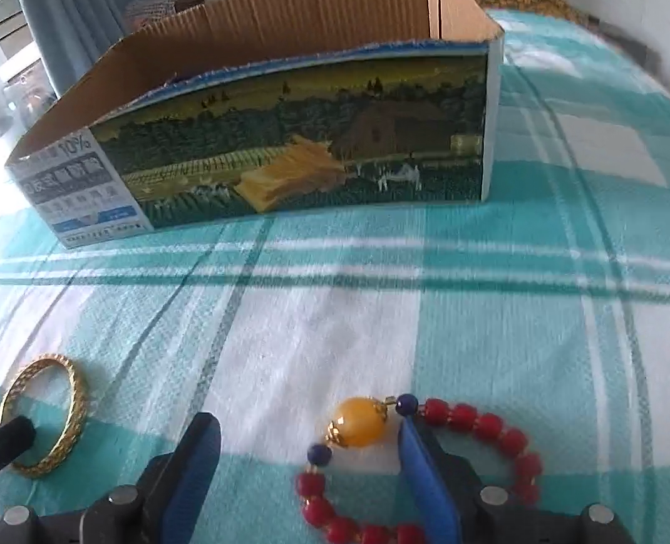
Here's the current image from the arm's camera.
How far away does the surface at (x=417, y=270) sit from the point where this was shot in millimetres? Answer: Roughly 165 millimetres.
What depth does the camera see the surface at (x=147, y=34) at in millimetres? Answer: Roughly 280 millimetres.
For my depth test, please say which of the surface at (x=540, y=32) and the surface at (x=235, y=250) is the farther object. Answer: The surface at (x=540, y=32).
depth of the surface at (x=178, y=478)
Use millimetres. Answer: Roughly 75 millimetres.
